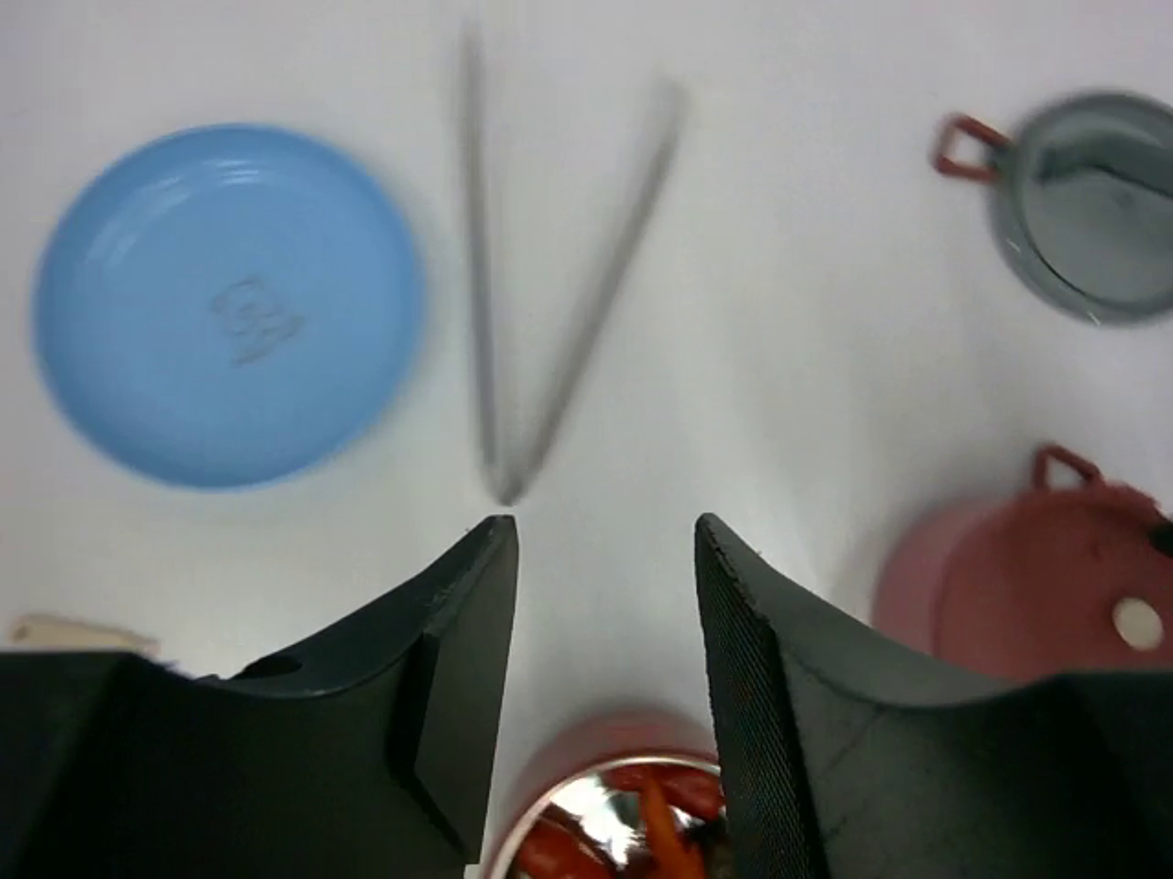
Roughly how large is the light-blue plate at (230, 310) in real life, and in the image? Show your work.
Physical span ~ 19.9 cm
Edges: (93, 440), (362, 172)
Span in pixels = sqrt((362 - 93)**2 + (440 - 172)**2) = 380 px
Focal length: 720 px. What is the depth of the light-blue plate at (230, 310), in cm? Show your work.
Depth = focal length * physical span / span in pixels = 720 * 19.9 / 380 = 37.7 cm
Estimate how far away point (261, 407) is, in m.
0.39
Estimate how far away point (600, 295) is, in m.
0.41
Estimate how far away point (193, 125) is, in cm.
41.2
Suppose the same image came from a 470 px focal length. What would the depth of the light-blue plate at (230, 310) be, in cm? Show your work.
Depth = focal length * physical span / span in pixels = 470 * 19.9 / 380 = 24.6 cm
